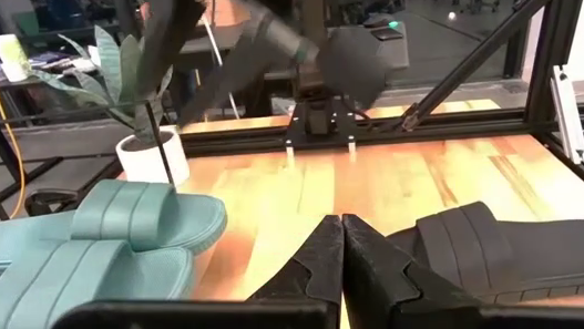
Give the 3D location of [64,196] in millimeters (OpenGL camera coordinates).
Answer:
(-345, -49, -557)

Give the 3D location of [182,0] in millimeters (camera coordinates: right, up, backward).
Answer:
(-59, 88, -195)

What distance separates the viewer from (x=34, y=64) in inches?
84.74

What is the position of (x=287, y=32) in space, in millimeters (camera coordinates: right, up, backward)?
(-2, 71, -196)

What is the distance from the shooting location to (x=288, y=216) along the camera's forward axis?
0.48 metres

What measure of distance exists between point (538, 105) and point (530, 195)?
0.675 feet

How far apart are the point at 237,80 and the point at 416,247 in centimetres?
24.4

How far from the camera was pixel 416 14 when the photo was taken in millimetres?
3086

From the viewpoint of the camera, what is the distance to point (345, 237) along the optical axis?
3.39 inches

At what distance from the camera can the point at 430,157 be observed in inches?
22.31

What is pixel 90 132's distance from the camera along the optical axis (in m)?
3.54

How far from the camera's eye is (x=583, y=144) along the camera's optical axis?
496 millimetres

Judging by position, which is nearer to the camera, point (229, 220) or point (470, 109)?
point (229, 220)

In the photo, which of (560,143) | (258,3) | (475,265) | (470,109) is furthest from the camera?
(470,109)

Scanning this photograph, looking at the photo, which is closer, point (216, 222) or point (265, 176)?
point (216, 222)

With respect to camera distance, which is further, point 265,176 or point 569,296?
point 265,176

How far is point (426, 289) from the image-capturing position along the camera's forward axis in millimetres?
60

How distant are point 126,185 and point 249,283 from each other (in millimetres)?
165

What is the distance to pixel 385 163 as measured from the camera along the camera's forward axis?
572mm

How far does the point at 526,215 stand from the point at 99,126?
393.5 cm

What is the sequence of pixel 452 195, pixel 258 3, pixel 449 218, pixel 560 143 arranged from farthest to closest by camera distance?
pixel 560 143 > pixel 452 195 > pixel 449 218 > pixel 258 3

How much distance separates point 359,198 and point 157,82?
0.34 m

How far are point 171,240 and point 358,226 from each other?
0.29 m
